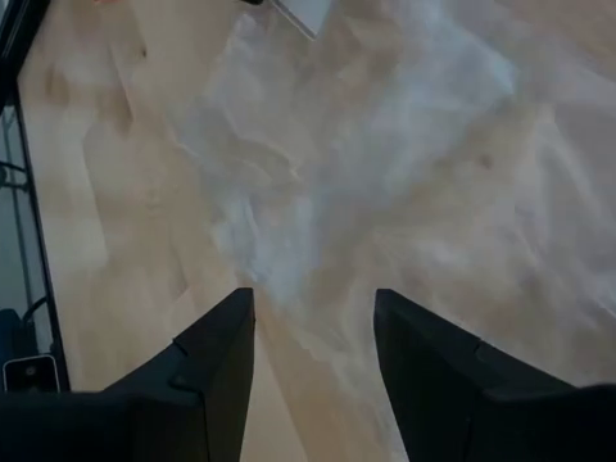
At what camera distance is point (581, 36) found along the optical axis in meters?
0.156

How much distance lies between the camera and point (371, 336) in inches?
7.65

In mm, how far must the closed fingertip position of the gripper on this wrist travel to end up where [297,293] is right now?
114

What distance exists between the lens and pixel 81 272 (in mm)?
375

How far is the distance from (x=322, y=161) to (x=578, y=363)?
0.449 ft

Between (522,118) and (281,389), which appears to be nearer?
(522,118)

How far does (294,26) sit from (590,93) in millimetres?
153

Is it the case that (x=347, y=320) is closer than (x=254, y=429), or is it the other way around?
(x=347, y=320)

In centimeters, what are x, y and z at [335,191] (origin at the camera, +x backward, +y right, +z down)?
(-21.3, 1.3, -2.0)

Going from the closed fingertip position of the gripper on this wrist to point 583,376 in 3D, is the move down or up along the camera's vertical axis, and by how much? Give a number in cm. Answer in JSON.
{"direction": "down", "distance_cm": 3.0}

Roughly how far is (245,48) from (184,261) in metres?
0.146

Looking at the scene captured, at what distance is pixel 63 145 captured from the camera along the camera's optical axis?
0.423 metres

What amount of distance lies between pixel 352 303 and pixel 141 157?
0.724 ft

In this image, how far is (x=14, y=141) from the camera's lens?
537 millimetres

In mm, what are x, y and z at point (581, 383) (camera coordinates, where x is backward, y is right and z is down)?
(-147, 92, 51)

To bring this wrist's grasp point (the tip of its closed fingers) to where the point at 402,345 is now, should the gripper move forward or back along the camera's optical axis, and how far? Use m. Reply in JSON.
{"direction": "back", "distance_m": 0.026}

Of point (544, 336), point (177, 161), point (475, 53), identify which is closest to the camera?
point (544, 336)

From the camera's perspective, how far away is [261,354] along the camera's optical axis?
0.766 feet

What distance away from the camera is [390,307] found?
90 millimetres

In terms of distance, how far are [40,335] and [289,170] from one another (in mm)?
333

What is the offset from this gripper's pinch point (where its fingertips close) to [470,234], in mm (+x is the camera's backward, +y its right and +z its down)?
(-63, 64, -18)

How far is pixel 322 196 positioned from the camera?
0.712 ft

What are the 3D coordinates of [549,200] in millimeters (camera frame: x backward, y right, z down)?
(-157, 87, -11)

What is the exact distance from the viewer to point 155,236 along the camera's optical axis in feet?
1.001

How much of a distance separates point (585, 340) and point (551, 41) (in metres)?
0.108

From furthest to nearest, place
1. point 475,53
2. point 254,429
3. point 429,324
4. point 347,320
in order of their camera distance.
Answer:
point 254,429 → point 347,320 → point 475,53 → point 429,324
